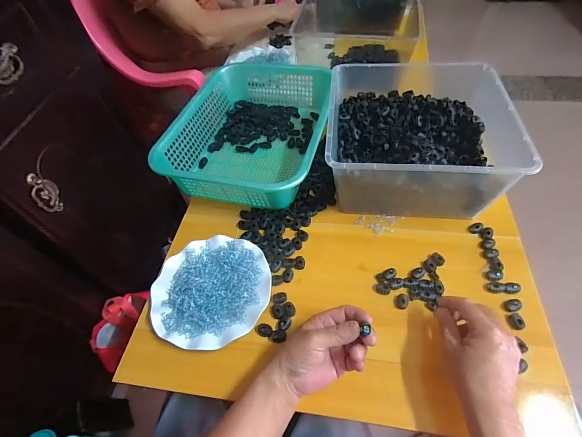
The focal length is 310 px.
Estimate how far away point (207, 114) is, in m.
0.633
